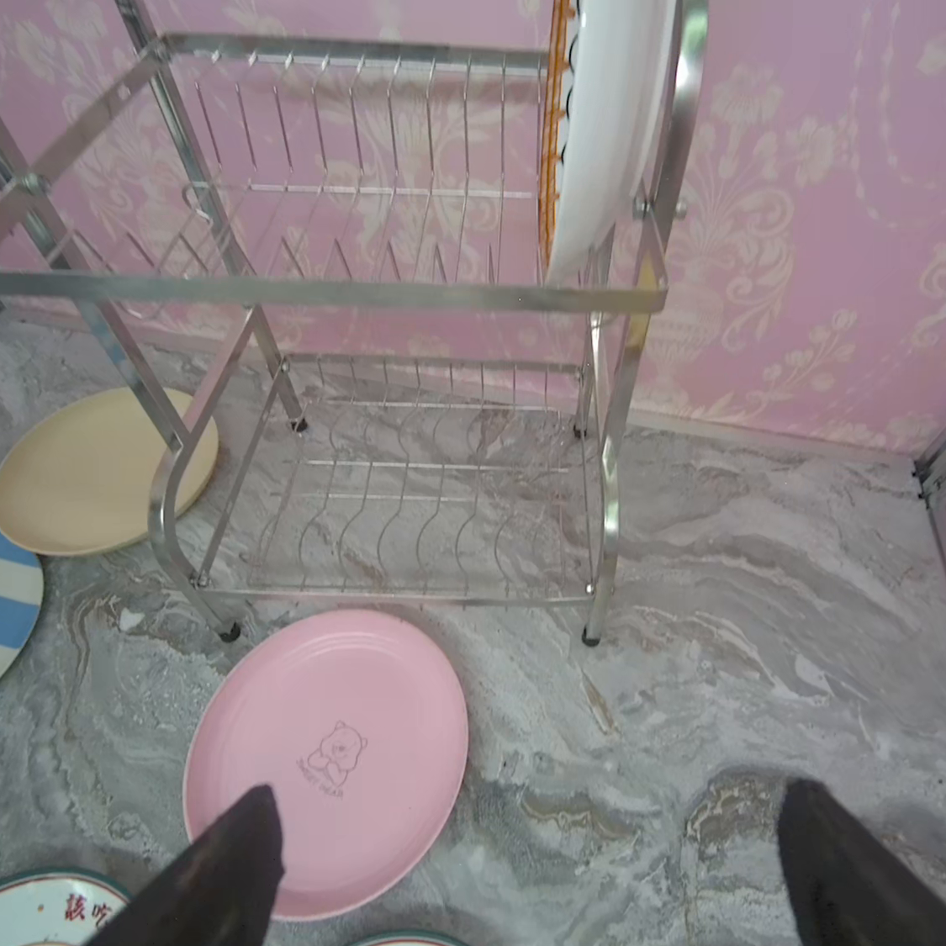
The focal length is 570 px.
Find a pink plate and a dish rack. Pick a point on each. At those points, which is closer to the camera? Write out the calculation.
Pink plate: at (335, 716), depth ~ 45.1 cm
Dish rack: at (431, 471), depth ~ 59.9 cm
Comparison: 45.1 < 59.9
Closer: pink plate
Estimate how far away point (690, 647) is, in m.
0.498
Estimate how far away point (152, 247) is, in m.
0.641
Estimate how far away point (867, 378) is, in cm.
59.7
